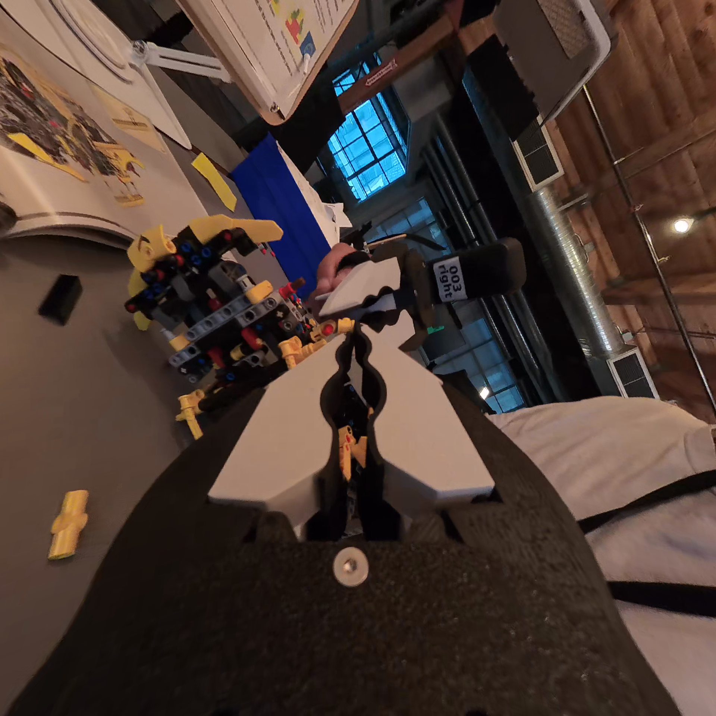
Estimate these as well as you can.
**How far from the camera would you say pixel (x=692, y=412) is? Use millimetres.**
I'd say 3343mm.

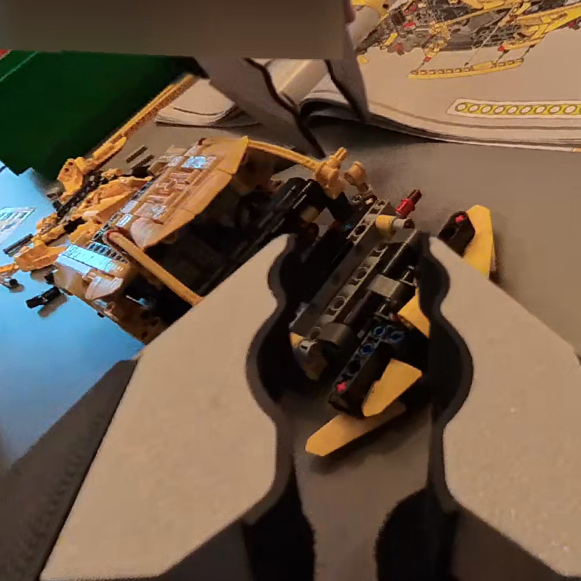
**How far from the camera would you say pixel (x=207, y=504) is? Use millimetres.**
I'd say 72mm.

